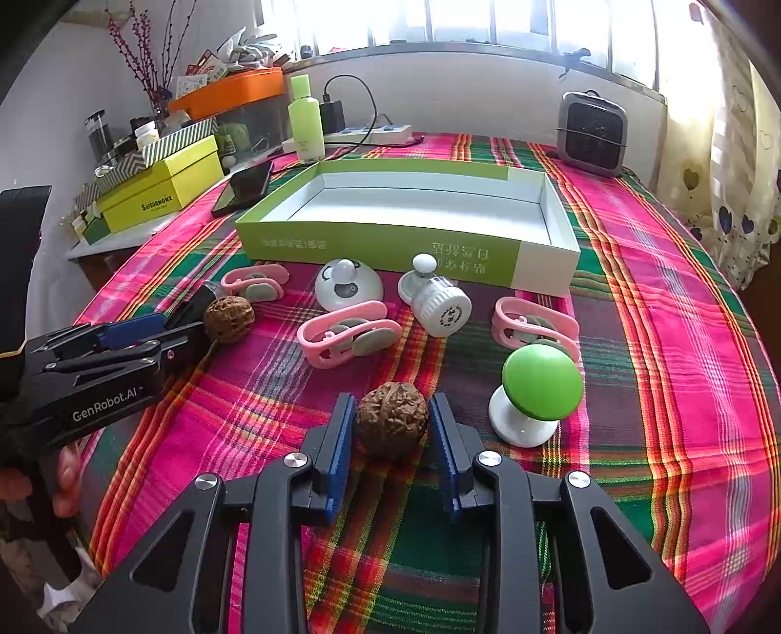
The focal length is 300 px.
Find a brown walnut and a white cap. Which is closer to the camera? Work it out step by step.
Brown walnut: at (392, 418), depth ≈ 10.5 cm
White cap: at (442, 305), depth ≈ 14.0 cm
Compare the depths: 10.5 < 14.0
Answer: brown walnut
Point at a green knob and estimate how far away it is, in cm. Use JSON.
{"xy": [542, 381], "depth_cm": 9.8}
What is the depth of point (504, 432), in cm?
11.5
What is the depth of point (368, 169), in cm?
28.8
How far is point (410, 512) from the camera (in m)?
0.099
